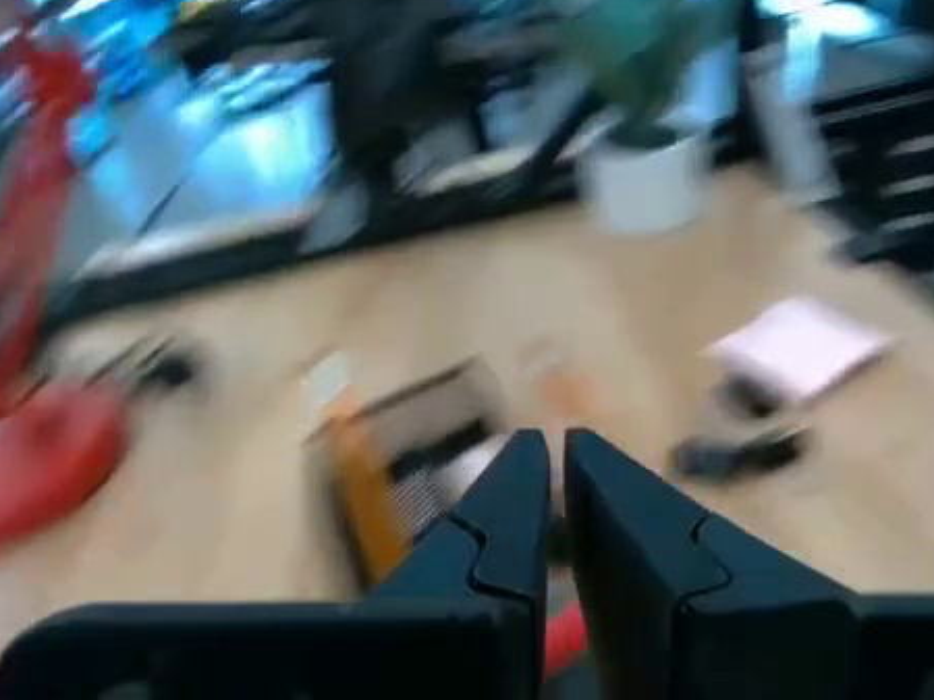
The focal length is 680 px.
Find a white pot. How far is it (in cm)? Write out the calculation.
Position in the image: (642, 183)
Edges: (582, 186), (707, 181)
Span in pixels = √((707 - 582)² + (186 - 181)²) = 125 px
Physical span ≈ 10.8 cm
Distance = focal length · physical span / span in pixels = 680 · 10.8 / 125 = 58.8 cm
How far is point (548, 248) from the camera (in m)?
0.60
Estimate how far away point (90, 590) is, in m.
0.39
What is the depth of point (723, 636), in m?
0.05
